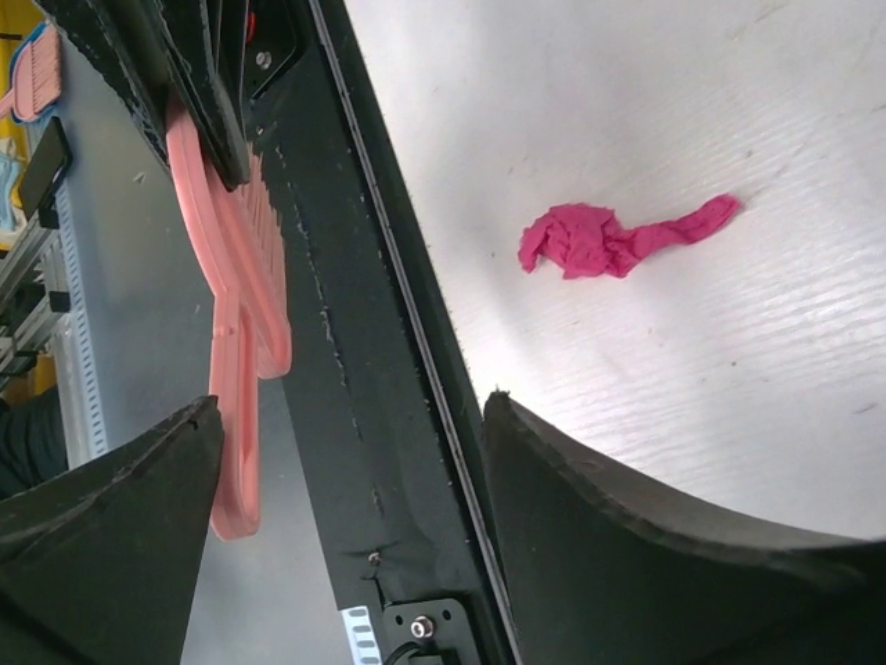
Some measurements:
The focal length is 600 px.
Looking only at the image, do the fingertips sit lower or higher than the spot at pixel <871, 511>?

The fingertips are higher in the image.

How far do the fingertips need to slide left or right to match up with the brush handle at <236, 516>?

Looks like 1.2 inches left.

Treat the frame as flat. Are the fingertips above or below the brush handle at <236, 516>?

The fingertips appear above the brush handle at <236, 516> in the frame.

